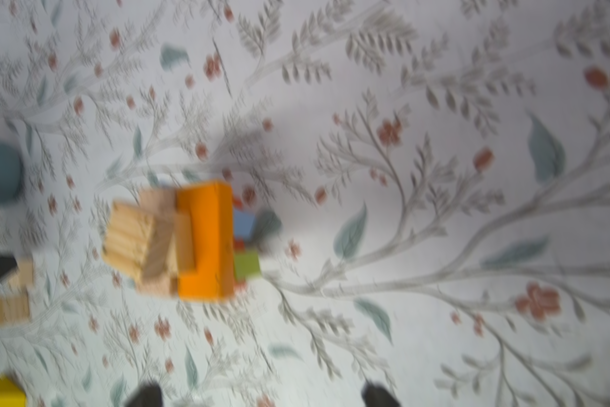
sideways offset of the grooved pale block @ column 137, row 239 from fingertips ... Left by 56 mm
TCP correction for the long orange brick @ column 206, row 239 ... Left by 28 mm, up by 18 mm
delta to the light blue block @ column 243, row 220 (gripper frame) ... Left by 11 mm, up by 15 mm, forward by 104 mm
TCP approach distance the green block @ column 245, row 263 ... 85 mm
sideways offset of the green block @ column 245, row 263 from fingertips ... Left by 9 mm
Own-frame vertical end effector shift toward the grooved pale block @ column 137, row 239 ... Up
